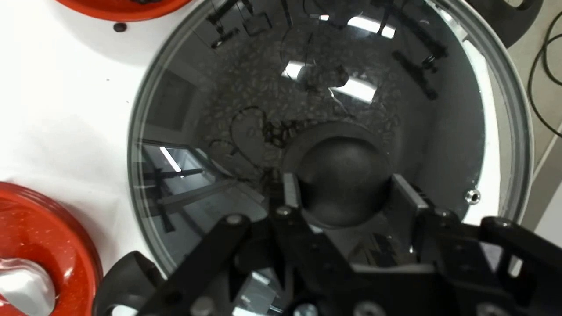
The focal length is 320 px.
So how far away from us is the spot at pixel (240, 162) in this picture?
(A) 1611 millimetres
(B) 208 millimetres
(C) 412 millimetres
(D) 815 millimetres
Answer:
B
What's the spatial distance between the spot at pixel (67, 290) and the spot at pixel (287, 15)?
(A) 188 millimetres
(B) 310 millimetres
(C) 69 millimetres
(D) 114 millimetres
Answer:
B
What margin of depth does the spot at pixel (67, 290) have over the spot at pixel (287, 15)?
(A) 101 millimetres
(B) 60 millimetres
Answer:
A
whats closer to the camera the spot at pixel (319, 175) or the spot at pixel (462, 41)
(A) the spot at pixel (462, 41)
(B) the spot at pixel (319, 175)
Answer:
B
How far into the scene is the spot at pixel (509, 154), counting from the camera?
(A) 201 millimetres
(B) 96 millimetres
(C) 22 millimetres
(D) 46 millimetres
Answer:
A
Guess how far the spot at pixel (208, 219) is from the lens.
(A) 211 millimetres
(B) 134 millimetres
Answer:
A
